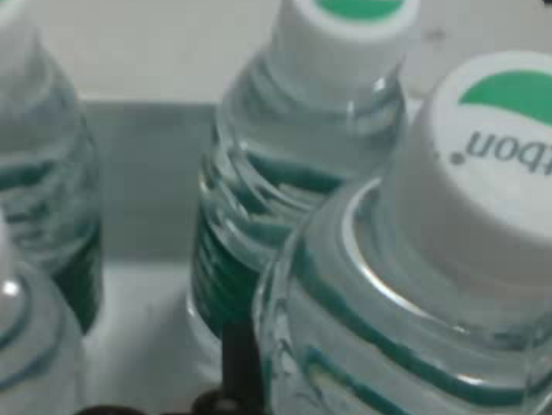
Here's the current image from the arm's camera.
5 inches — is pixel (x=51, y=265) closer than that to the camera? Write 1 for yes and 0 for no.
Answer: 0
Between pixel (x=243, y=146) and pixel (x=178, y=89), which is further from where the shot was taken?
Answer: pixel (x=178, y=89)
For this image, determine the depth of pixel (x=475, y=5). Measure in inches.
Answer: 19.4 inches
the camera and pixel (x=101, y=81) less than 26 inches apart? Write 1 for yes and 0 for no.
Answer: 1
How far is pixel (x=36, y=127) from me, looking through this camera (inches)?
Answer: 9.3 inches
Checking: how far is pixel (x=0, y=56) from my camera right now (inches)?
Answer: 8.3 inches
